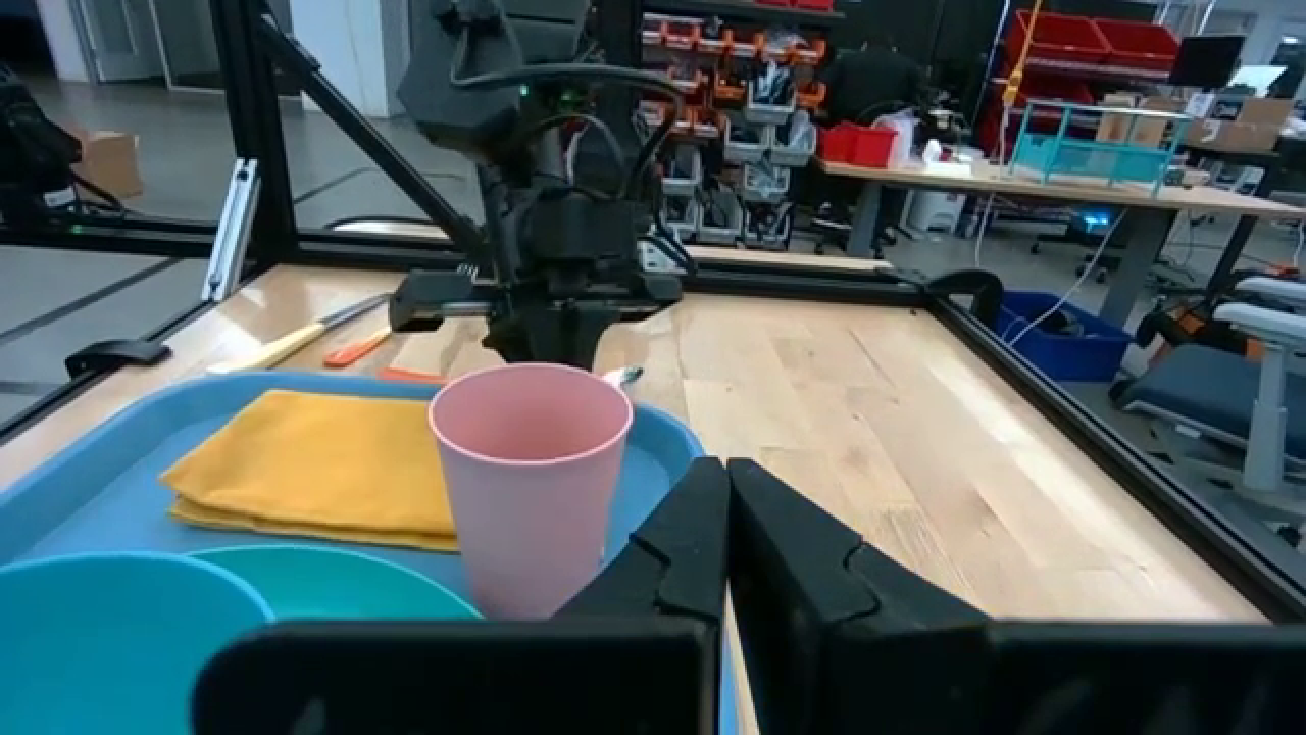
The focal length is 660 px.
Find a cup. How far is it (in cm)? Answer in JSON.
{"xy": [533, 419], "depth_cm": 32.0}
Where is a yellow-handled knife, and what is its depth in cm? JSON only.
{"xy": [296, 339], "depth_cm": 52.3}
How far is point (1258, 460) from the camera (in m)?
1.53
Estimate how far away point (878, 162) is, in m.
2.46
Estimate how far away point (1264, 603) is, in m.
0.36
